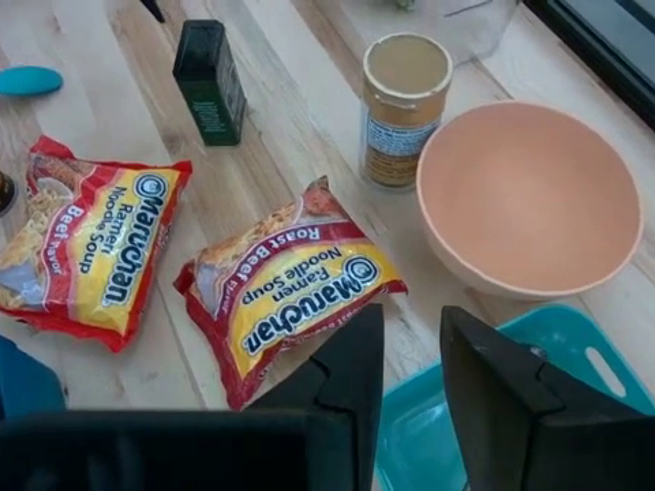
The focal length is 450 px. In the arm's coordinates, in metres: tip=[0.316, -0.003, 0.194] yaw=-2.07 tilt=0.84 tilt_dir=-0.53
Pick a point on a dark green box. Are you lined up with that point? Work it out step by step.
Dark green box: at (204, 68)
Spot straight below the gripper: (379, 418)
Offset right in the picture ≈ -0.127 m
Offset up in the picture ≈ 0.222 m
Picture right, in the arm's axes = (cos(yaw), sin(yaw)) = (cos(-2.07), sin(-2.07)) = (-0.479, -0.878)
Picture up, in the arm's axes = (-sin(yaw), cos(yaw)) = (0.878, -0.479)
Move = offset right · picture right + offset up · picture up = -0.127 · (-0.479, -0.878) + 0.222 · (0.878, -0.479) = (0.256, 0.005) m
Target = tip + move = (0.316, -0.003) + (0.256, 0.005) = (0.572, 0.002) m
Distance to move = √(0.256² + 0.005²) = 0.256 m
Lined up (within 0.02 m)? 0.256 ≥ 0.02, so no
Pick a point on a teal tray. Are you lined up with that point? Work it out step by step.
Teal tray: at (419, 464)
Spot straight below the gripper: (379, 418)
Offset right in the picture ≈ 0.024 m
Offset up in the picture ≈ -0.028 m
Picture right, in the arm's axes = (cos(yaw), sin(yaw)) = (cos(-2.07), sin(-2.07)) = (-0.479, -0.878)
Picture up, in the arm's axes = (-sin(yaw), cos(yaw)) = (0.878, -0.479)
Move = offset right · picture right + offset up · picture up = 0.024 · (-0.479, -0.878) + (-0.028) · (0.878, -0.479) = (-0.036, -0.008) m
Target = tip + move = (0.316, -0.003) + (-0.036, -0.008) = (0.280, -0.011) m
Distance to move = √((-0.036)² + (-0.008)²) = 0.037 m
Lined up (within 0.02 m)? 0.037 ≥ 0.02, so no
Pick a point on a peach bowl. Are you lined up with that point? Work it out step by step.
Peach bowl: at (528, 195)
Spot straight below the gripper: (379, 418)
Offset right in the picture ≈ 0.118 m
Offset up in the picture ≈ 0.164 m
Picture right, in the arm's axes = (cos(yaw), sin(yaw)) = (cos(-2.07), sin(-2.07)) = (-0.479, -0.878)
Picture up, in the arm's axes = (-sin(yaw), cos(yaw)) = (0.878, -0.479)
Move = offset right · picture right + offset up · picture up = 0.118 · (-0.479, -0.878) + 0.164 · (0.878, -0.479) = (0.087, -0.182) m
Target = tip + move = (0.316, -0.003) + (0.087, -0.182) = (0.403, -0.185) m
Distance to move = √(0.087² + (-0.182)²) = 0.202 m
Lined up (within 0.02 m)? 0.202 ≥ 0.02, so no
